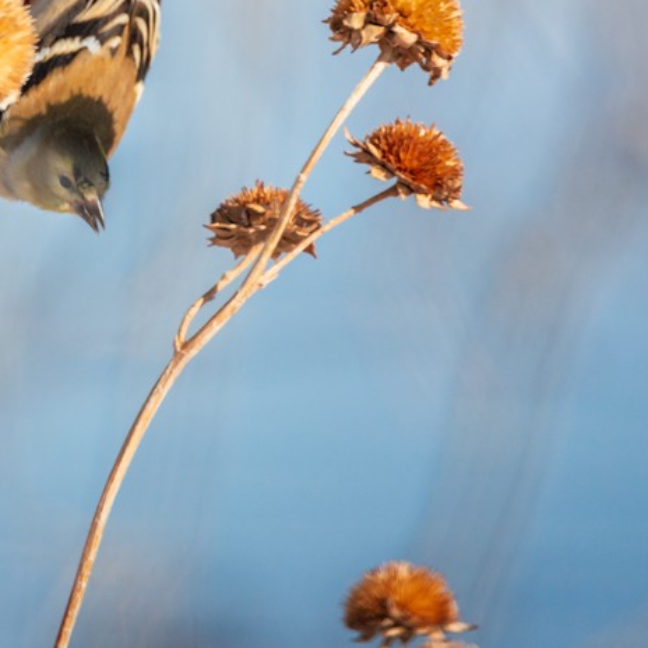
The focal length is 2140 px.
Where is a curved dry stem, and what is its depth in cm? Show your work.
Location: (200, 341)
Edge pixels: (56, 644), (381, 64)
Apparent size = √((381 - 56)² + (644 - 64)²) = 665 px
Physical size ≈ 17.3 cm
Depth = focal length · physical size / apparent size = 2140 · 17.3 / 665 = 55.7 cm
